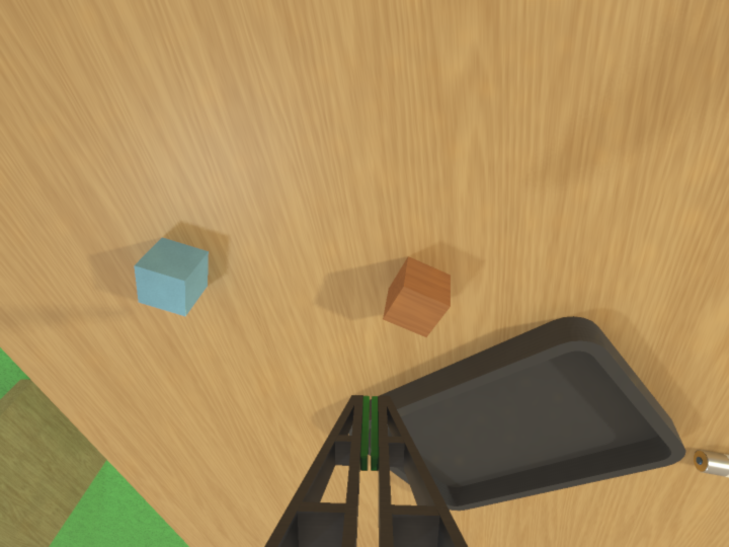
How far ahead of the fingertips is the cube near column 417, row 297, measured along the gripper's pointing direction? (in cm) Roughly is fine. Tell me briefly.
Roughly 7 centimetres ahead of the tips.
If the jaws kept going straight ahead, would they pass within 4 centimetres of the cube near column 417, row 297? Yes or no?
yes
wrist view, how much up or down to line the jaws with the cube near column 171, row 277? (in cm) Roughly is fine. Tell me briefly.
About 2 centimetres up.
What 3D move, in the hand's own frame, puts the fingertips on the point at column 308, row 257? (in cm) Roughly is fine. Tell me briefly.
It's 4 centimetres left, 3 centimetres up and 10 centimetres forward.
